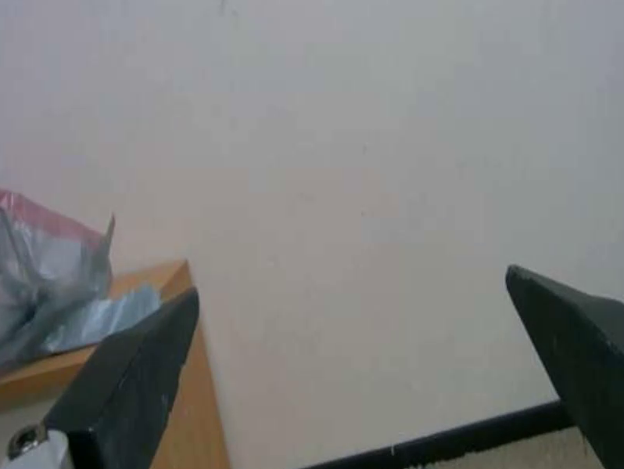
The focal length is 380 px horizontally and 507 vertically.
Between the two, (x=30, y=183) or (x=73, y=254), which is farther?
(x=30, y=183)

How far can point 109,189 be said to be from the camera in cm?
71.5

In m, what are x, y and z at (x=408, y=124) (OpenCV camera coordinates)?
(0.181, -0.153, 0.712)

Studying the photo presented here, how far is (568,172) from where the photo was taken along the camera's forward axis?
0.737 metres

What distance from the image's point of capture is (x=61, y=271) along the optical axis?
440 millimetres

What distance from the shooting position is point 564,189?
2.436 ft

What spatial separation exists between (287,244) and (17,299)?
0.429m

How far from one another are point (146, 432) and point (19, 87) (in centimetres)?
78.4

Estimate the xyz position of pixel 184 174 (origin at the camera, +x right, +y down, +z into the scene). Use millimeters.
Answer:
(-234, -82, 715)

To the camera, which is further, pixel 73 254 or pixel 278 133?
pixel 278 133

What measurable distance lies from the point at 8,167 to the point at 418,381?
33.34 inches

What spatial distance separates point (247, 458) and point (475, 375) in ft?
1.685

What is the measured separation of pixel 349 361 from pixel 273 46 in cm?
48.2

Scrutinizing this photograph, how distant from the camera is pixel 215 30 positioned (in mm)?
674

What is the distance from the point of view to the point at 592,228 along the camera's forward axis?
758mm

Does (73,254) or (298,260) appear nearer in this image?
(73,254)

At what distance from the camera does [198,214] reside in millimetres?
728

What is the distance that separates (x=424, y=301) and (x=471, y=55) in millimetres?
362

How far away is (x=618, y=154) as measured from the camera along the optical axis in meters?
0.735

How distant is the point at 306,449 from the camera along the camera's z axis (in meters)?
0.823

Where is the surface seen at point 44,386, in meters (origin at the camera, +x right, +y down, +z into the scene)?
(-0.290, 0.124, 0.417)
